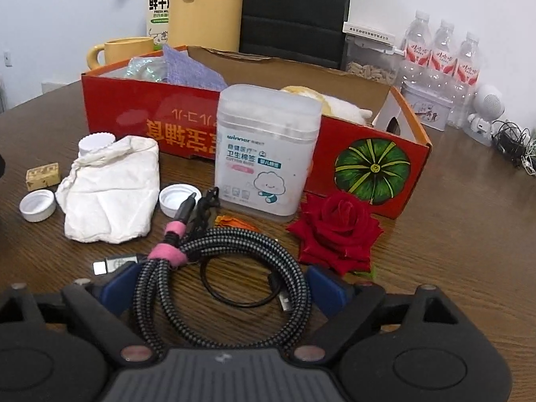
the white cloth bag depth from viewpoint	0.20 meters
dist the white cloth bag at (109, 192) to the cotton swab tub at (265, 149)	0.11 meters
farther of the red cardboard box and the cotton swab tub	the red cardboard box
the cotton swab tub width, estimated	0.06 meters
